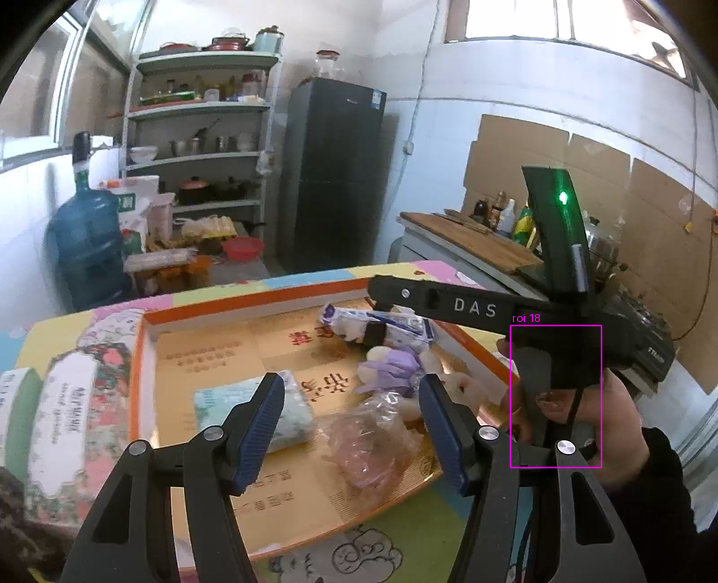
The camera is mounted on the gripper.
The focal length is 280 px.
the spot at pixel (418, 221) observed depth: 1088 mm
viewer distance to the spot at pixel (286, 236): 1995 mm
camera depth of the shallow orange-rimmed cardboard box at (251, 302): 274 mm
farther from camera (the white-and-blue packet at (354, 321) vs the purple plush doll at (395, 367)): the white-and-blue packet
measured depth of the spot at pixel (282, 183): 1930 mm
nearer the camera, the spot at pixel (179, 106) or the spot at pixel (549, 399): the spot at pixel (549, 399)
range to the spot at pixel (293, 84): 1600 mm
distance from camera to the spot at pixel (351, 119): 1527 mm
